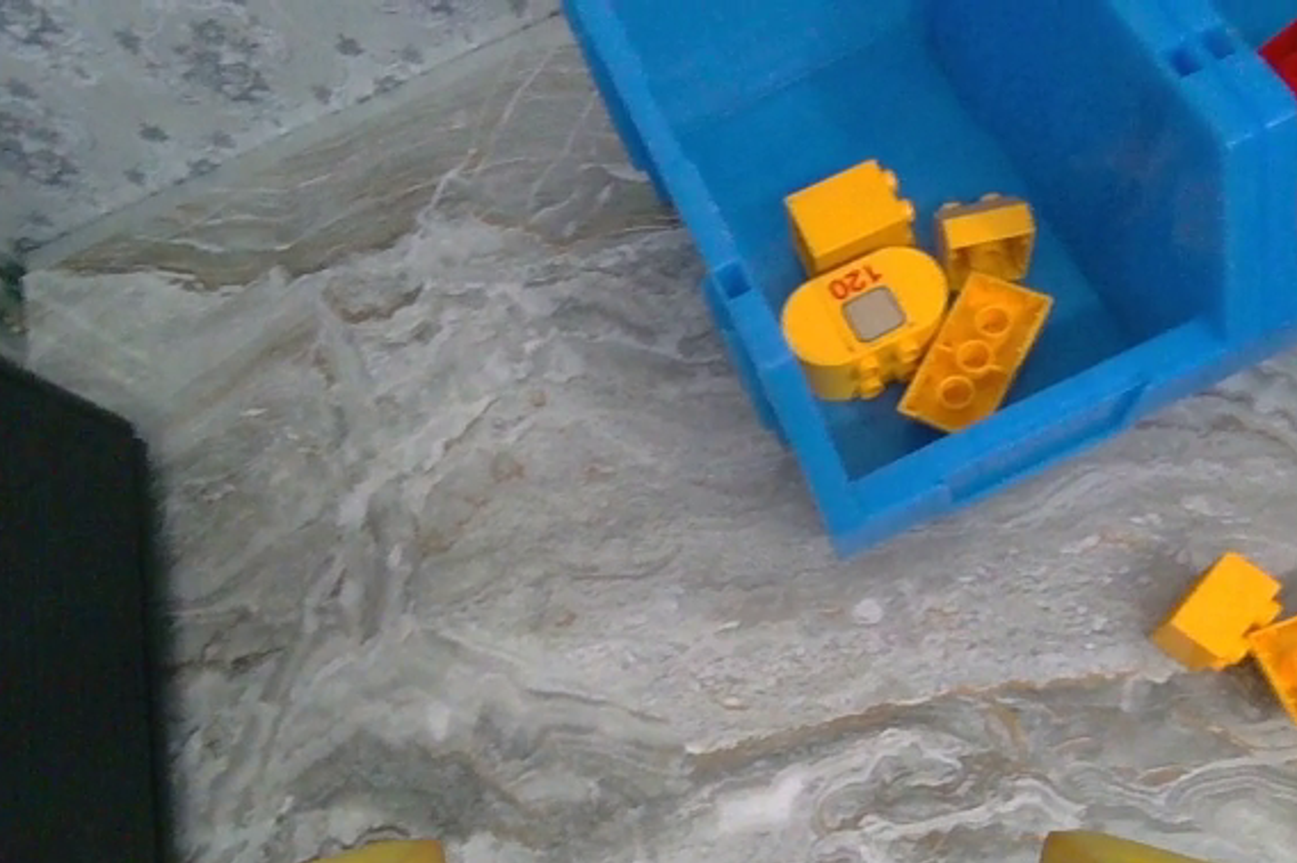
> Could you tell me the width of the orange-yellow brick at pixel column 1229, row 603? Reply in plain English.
The breadth of the orange-yellow brick at pixel column 1229, row 603 is about 22 millimetres.
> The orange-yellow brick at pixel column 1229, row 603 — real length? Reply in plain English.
The overall length of the orange-yellow brick at pixel column 1229, row 603 works out to 38 millimetres.
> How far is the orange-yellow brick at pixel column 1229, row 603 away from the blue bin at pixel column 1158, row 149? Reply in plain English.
The Euclidean distance from the orange-yellow brick at pixel column 1229, row 603 to the blue bin at pixel column 1158, row 149 measures 144 millimetres.
